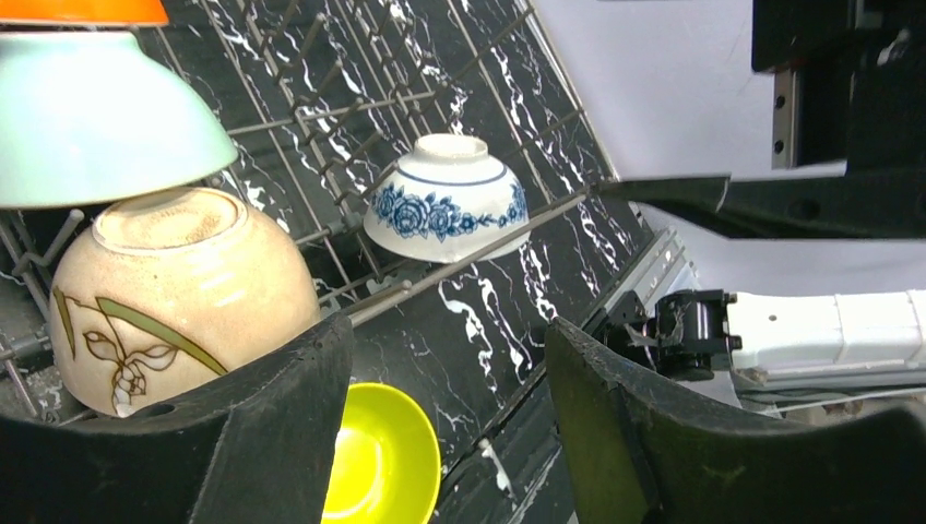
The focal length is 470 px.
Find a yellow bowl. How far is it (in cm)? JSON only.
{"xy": [383, 485], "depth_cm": 34.8}
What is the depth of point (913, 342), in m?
0.38
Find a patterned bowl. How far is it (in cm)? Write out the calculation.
Pixel: (448, 202)
Endpoints: (394, 253), (496, 158)
Span in the image = sqrt((496 - 394)^2 + (253 - 158)^2) = 139 px
Physical span: about 9.1 cm
Distance from the camera = focal length * physical span / span in the image = 470 * 9.1 / 139 = 30.8 cm
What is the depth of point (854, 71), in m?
0.17
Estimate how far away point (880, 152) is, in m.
0.16
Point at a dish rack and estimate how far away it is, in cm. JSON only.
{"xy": [365, 30], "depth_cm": 47.7}
